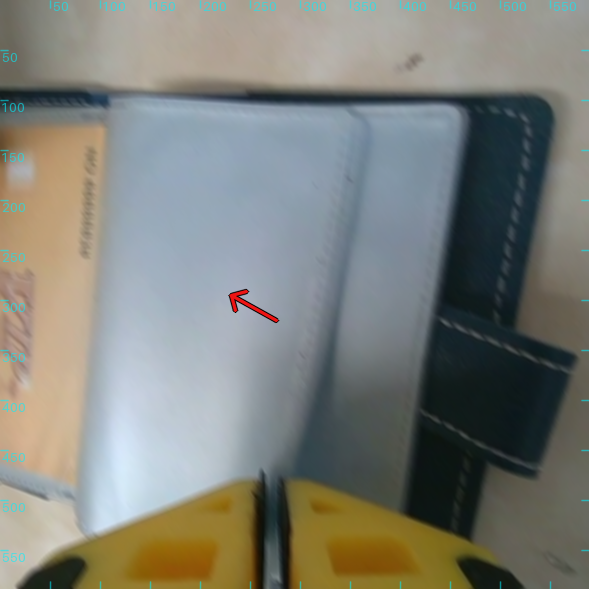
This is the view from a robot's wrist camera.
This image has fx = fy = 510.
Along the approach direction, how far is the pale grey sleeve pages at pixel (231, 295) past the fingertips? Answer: 2 cm
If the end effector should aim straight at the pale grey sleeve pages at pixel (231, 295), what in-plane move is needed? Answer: Left: 1 cm, up: 3 cm
